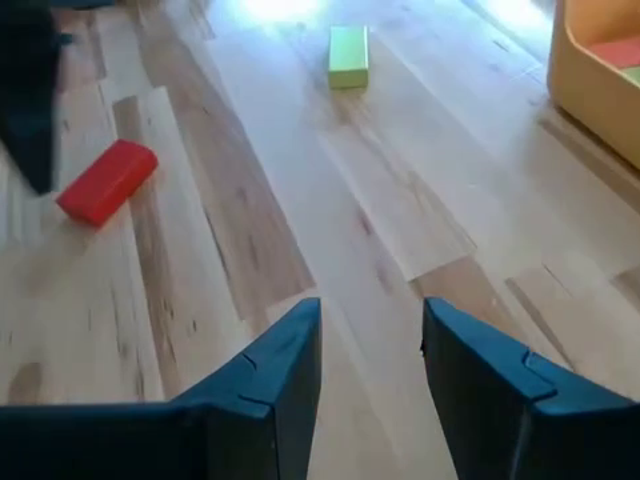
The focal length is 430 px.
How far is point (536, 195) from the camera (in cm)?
25.1
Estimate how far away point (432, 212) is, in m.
0.25
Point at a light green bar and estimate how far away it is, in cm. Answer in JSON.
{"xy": [350, 52], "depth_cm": 32.7}
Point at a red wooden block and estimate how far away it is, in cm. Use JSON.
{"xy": [626, 52], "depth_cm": 26.7}
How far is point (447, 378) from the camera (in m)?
0.09
